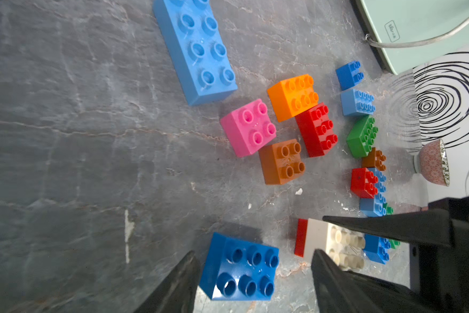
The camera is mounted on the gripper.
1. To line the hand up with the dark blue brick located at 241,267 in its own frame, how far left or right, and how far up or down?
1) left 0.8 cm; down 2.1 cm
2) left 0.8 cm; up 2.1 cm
1)
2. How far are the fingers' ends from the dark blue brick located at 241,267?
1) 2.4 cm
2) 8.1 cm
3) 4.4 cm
1)
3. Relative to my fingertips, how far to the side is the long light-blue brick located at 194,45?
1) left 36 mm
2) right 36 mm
1)
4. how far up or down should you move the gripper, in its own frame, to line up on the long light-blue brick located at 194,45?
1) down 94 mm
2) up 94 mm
2)
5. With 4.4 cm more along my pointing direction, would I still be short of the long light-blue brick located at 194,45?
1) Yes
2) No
1)
